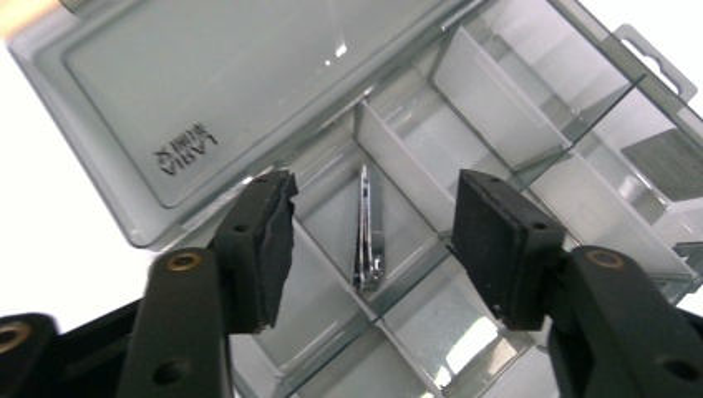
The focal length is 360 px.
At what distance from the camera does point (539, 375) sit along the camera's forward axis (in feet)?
0.520

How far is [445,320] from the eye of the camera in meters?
0.160

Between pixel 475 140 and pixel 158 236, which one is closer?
pixel 158 236

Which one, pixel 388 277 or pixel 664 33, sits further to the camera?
pixel 664 33

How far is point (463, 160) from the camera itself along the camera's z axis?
0.173 m

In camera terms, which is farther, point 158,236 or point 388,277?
point 388,277

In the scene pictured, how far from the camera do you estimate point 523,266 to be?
7.6 centimetres

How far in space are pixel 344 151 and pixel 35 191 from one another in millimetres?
144

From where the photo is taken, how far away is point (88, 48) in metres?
0.170

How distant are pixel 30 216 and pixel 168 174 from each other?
0.073 meters

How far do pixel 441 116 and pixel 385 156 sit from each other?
43 millimetres

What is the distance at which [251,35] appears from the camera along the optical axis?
173mm

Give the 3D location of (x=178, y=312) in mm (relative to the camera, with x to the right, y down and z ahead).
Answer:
(-29, 19, 59)

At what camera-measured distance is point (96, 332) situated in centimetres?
6.6

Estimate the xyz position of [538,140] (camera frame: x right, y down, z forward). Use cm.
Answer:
(7.4, -2.4, 14.3)

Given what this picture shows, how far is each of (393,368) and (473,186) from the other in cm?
9.9

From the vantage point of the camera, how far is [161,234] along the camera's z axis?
0.438 feet
